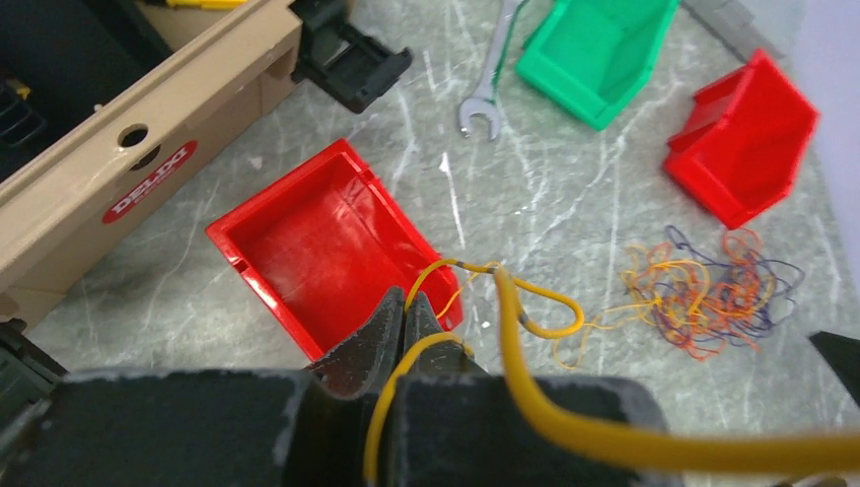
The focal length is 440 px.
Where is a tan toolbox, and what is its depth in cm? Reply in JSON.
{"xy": [87, 190], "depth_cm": 18.9}
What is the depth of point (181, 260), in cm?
35.1
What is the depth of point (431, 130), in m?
0.443
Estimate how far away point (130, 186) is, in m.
0.271
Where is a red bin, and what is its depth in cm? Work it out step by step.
Pixel: (738, 146)
Edges: (697, 92), (788, 192)
Apparent span = √((788 - 697)² + (192 - 92)²) = 135 px
Physical span ≈ 16.7 cm
Distance = focal length × physical span / apparent span = 440 × 16.7 / 135 = 54.4 cm
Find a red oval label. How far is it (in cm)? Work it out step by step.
Pixel: (165, 169)
Edges: (104, 222), (196, 143)
Apparent span = √((196 - 104)² + (222 - 143)²) = 121 px
Physical span ≈ 7.8 cm
Distance = focal length × physical span / apparent span = 440 × 7.8 / 121 = 28.4 cm
